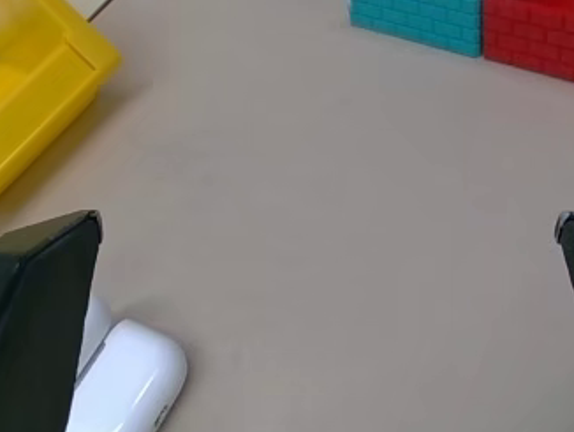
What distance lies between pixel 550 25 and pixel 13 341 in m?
0.265

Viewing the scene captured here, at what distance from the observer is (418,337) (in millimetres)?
235

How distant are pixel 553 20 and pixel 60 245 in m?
0.248

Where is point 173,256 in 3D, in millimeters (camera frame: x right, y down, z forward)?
(-46, 16, 279)

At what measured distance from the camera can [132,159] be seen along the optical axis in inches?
12.50

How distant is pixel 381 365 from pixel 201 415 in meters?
0.063

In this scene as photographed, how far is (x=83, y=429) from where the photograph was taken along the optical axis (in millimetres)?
222

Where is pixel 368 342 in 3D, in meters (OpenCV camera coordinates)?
(0.028, 0.043, 0.238)

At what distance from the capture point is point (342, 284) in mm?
254

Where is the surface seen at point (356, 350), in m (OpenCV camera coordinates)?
(0.023, 0.046, 0.237)

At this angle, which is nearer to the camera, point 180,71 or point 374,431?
point 374,431

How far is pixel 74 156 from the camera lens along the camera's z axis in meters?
0.327

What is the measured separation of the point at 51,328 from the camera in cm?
8.0

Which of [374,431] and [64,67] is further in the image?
[64,67]

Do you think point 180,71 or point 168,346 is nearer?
point 168,346

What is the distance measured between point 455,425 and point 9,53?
29.4 centimetres

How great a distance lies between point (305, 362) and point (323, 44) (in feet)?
0.552

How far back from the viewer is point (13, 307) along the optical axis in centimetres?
6.8

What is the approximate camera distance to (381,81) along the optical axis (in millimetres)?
315

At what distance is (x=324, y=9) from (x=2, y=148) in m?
0.173

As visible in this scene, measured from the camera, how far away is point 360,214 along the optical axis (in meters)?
0.271
